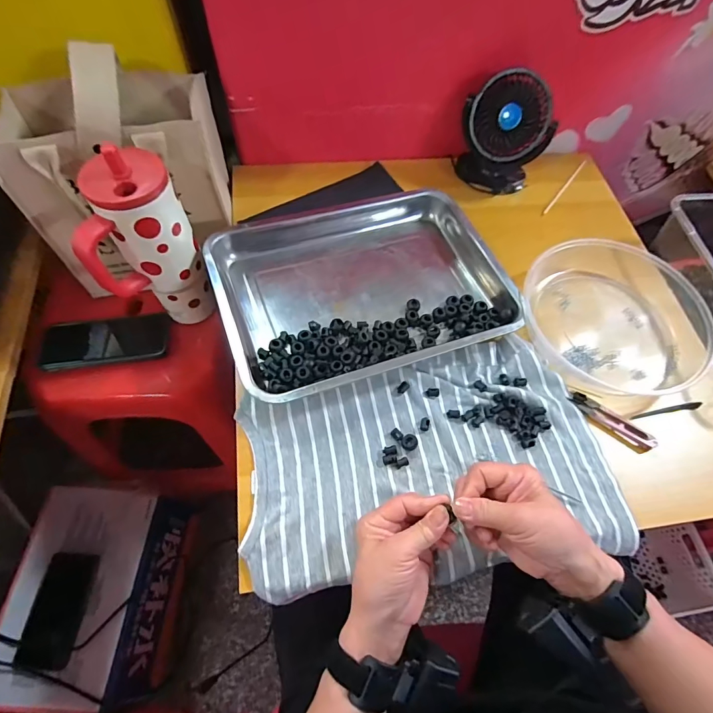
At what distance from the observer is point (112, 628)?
0.622 meters

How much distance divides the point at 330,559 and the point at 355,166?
1.867 feet

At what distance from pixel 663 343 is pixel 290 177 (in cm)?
57.0

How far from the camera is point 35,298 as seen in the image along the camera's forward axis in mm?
579

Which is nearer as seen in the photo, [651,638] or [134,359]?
[651,638]

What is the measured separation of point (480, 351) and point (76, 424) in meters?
0.612

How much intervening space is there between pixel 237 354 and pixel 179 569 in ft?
1.984

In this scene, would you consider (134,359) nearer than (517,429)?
No

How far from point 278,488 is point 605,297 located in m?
0.481

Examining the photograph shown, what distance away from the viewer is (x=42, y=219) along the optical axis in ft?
1.680

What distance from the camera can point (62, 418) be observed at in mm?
602

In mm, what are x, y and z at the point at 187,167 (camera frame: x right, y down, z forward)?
(-198, -217, 503)

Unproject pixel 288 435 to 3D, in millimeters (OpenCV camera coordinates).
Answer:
(-74, 88, 437)

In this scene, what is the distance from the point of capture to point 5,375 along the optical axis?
1.701 feet

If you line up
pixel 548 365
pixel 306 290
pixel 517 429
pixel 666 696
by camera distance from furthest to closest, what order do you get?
1. pixel 306 290
2. pixel 548 365
3. pixel 517 429
4. pixel 666 696

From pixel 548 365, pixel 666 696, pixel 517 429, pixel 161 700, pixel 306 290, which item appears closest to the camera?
pixel 666 696

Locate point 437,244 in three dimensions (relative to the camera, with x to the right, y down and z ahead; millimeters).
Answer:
(116, -155, 592)

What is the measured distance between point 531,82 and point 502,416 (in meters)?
0.452

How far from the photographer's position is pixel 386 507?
0.360 m

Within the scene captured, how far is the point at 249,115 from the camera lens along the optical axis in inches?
23.37

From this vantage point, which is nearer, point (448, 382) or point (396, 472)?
point (396, 472)

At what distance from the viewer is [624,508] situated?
15.90 inches

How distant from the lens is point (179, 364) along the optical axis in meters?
0.593
